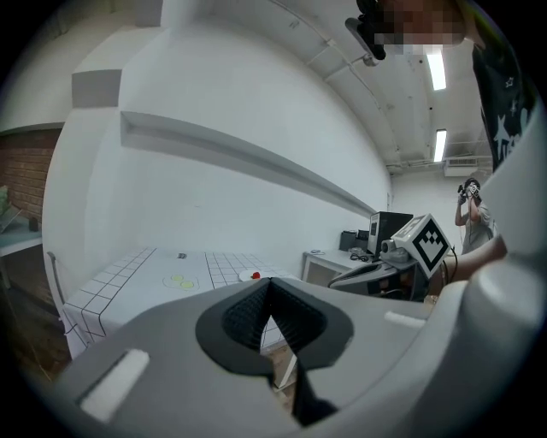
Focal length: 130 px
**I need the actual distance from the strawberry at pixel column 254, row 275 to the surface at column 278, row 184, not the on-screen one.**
74.1 cm

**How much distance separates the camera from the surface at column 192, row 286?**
36.5 cm

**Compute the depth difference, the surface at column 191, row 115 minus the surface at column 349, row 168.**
-93.9 cm

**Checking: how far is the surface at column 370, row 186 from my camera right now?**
199.6 cm

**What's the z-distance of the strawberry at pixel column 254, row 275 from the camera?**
51.7 cm

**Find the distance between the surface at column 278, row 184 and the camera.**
103.4 cm

